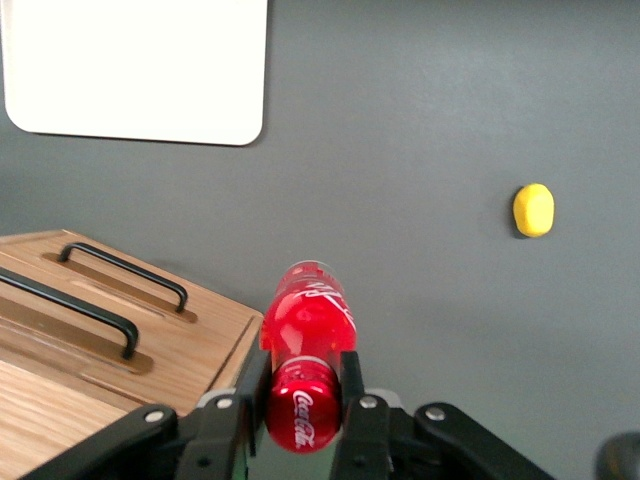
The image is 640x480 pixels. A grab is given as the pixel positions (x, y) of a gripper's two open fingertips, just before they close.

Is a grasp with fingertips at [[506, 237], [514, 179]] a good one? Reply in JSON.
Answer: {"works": false, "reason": "slips"}

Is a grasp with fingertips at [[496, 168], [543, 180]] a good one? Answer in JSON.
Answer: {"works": false, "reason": "slips"}

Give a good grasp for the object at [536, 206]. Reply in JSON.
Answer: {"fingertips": [[526, 181], [527, 238]]}

